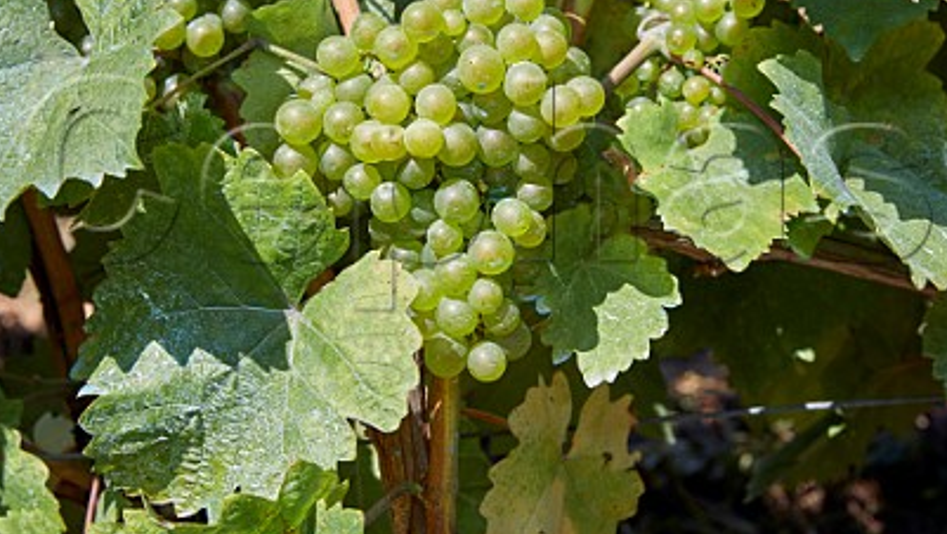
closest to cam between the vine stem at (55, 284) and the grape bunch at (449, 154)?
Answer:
grape bunch
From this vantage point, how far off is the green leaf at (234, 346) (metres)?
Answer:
0.786
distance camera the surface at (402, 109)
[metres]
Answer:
0.789
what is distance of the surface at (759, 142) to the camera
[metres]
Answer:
0.853
